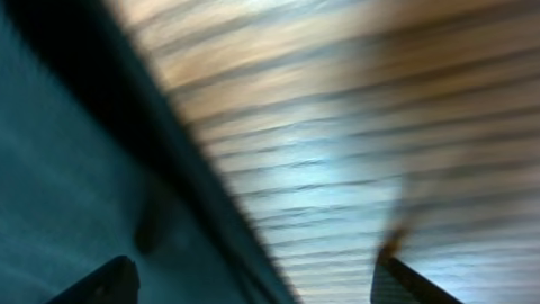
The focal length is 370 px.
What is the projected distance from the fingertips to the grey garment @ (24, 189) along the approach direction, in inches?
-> 1.0 in
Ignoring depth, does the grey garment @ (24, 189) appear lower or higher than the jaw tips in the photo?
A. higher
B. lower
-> A. higher
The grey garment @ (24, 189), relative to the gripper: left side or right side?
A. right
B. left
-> B. left
